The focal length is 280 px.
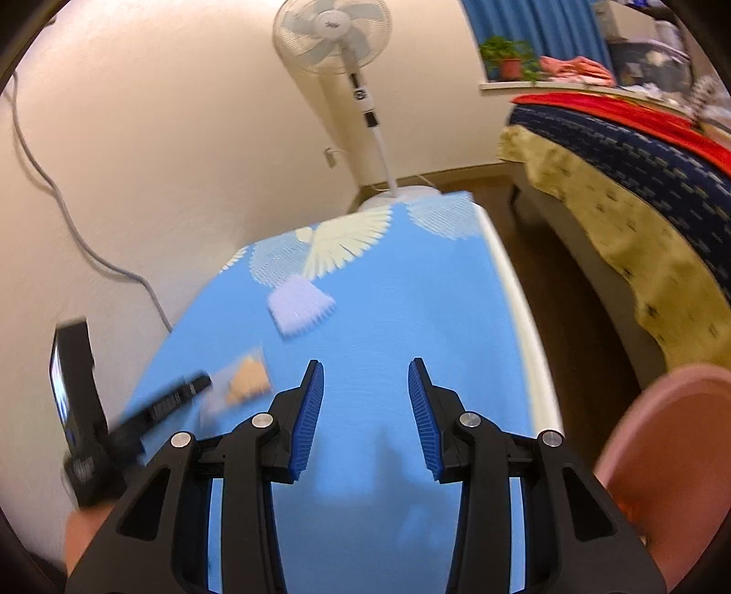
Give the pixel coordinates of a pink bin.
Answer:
(663, 456)

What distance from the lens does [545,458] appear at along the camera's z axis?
0.056 m

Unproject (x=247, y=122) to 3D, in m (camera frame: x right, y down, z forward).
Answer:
(-0.305, -0.464, 0.578)

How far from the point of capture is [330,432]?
190mm

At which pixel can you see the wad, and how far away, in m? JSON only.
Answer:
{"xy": [299, 306], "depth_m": 0.301}

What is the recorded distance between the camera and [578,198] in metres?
0.414

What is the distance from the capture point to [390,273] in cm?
31.3

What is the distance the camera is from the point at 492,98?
3.227 feet

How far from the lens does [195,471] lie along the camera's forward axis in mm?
58

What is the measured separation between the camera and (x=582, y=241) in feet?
1.446

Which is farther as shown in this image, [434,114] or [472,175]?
[472,175]

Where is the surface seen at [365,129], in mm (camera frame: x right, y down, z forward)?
(3, -838, 1197)

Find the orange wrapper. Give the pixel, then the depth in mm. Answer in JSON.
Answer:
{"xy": [247, 382], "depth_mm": 242}

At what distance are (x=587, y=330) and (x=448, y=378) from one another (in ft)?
1.973

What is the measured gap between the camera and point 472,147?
1.181m

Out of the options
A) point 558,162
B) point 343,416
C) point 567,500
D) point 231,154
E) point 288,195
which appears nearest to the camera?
point 567,500

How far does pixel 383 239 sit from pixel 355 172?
114.6 cm

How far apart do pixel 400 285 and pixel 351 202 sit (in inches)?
42.55

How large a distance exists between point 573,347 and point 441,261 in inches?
19.46

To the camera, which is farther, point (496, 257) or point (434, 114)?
point (434, 114)
